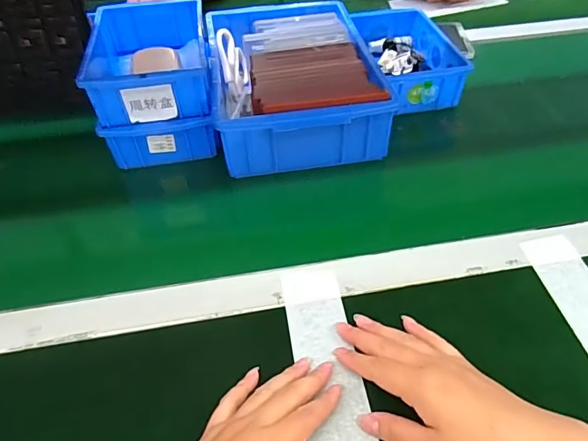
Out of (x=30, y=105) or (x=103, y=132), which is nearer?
(x=103, y=132)

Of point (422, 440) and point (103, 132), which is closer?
point (422, 440)

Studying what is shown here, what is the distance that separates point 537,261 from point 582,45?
74.0cm

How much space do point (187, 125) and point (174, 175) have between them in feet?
0.275

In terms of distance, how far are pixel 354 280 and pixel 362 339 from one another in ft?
0.220

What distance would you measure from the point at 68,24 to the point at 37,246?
0.535 meters

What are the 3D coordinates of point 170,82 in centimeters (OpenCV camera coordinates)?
(-13.2, -14.8, 47.9)

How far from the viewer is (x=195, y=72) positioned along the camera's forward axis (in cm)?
48.5

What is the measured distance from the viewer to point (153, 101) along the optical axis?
0.497 metres

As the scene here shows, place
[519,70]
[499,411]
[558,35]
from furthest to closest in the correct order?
1. [519,70]
2. [558,35]
3. [499,411]

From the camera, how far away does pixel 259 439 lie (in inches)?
11.64

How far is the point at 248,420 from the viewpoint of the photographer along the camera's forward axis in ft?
1.000

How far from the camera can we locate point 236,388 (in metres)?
0.350

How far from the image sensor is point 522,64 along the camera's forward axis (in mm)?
1039

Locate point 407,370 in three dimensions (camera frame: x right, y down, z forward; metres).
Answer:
(0.081, 0.107, 0.328)

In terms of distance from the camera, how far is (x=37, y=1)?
1.892ft

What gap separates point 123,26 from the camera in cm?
60.5

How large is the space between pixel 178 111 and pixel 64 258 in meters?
0.646

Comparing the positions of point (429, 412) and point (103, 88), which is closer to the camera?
point (429, 412)

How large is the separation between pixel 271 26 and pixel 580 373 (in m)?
0.551

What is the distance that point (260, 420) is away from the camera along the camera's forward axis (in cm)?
30.5

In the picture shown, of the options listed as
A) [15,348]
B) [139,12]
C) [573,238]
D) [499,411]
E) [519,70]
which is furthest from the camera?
[519,70]

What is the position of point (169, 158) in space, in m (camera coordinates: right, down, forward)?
(-0.154, -0.077, 0.555)
